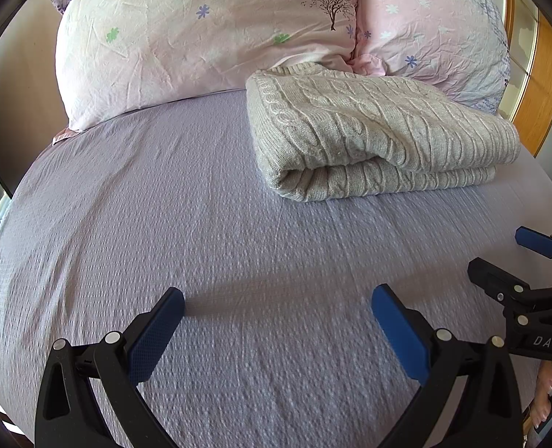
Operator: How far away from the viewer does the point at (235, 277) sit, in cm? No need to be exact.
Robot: 12 centimetres
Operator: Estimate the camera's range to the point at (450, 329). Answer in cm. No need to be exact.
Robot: 9 centimetres
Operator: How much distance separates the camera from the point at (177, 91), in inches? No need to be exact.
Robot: 10 inches
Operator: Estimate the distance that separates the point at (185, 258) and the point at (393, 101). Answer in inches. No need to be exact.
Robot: 7 inches
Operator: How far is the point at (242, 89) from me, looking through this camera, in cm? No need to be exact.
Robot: 28 centimetres
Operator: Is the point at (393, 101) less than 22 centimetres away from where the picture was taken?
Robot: yes
